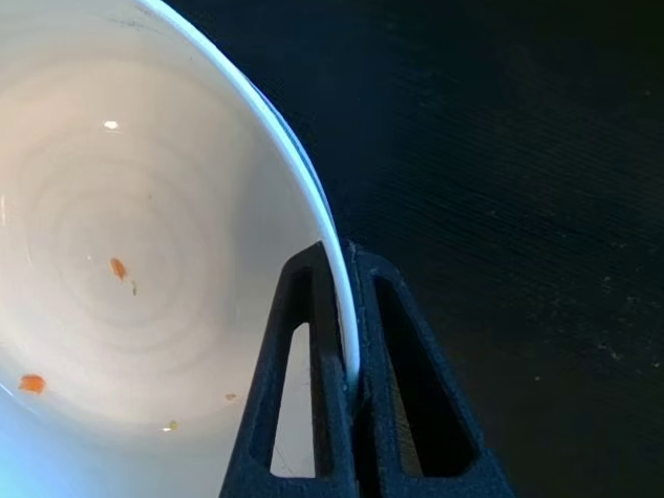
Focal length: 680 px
- Depth of the spot at (442, 3) from the viewer?
(A) 8.9 centimetres (B) 14.2 centimetres (C) 22.7 centimetres
- B
- So how far away from us is the spot at (298, 112) in this picture?
(A) 15.2 centimetres (B) 23.9 centimetres
- A
- How much distance separates the camera from the spot at (399, 149)?
(A) 30.2 centimetres (B) 15.1 centimetres
- B
- quick check: the spot at (516, 21) or the spot at (603, 493) closer to cam?
(A) the spot at (603, 493) (B) the spot at (516, 21)
- B
- Need depth of the spot at (500, 404) from the camera.
(A) 5.1 centimetres (B) 16.1 centimetres (C) 9.0 centimetres
- B
- Quick check: how far is the spot at (399, 149) from the spot at (442, 3)?
(A) 3.0 centimetres (B) 1.6 centimetres
- A
- Given 26 centimetres, is the spot at (632, 344) nearer the camera than that?
(A) No (B) Yes
- B
